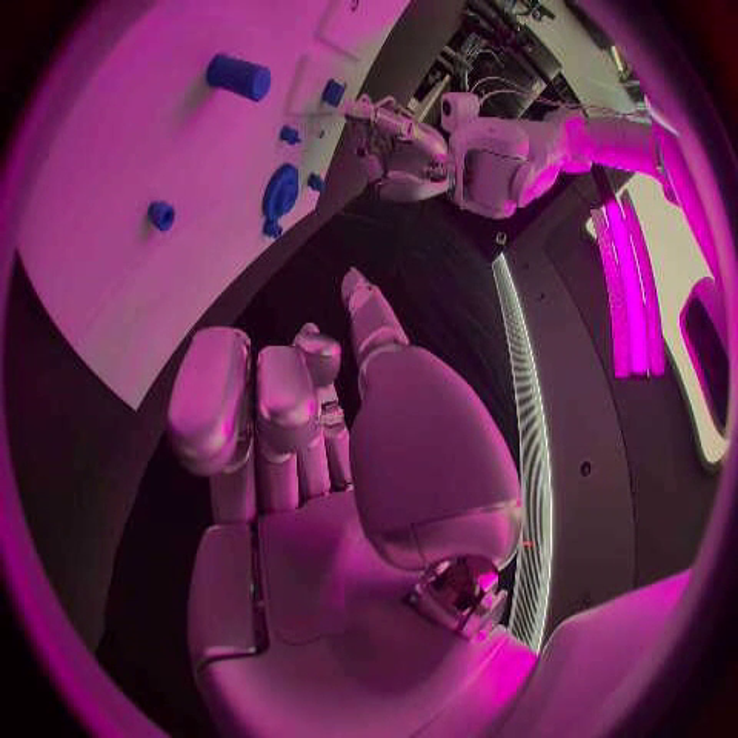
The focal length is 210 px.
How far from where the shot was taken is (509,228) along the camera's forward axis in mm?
2057

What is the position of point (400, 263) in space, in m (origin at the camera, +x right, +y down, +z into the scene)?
(0.226, -0.521, 1.218)

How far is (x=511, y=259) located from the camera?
206.2 centimetres

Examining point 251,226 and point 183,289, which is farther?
point 251,226

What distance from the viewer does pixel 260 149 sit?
0.136 meters

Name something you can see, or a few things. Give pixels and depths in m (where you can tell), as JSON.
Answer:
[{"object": "gear", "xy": [282, 194], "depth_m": 0.196}, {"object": "board", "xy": [109, 231]}, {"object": "cylinder", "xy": [239, 74]}]

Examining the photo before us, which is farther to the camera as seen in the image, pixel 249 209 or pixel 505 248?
pixel 505 248

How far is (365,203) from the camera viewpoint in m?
1.320

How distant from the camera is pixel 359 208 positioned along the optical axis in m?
1.254

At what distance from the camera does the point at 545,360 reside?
1.238 meters

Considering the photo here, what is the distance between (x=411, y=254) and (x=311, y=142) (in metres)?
1.262

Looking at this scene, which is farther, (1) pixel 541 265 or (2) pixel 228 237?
(1) pixel 541 265

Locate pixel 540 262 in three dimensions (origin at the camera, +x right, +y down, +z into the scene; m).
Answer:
(1.850, -0.888, 1.589)

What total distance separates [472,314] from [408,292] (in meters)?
0.677

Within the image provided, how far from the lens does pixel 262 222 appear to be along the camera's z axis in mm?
216

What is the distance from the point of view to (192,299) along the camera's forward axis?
0.163m

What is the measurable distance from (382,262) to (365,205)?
1.599 feet

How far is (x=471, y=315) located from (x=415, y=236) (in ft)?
2.171
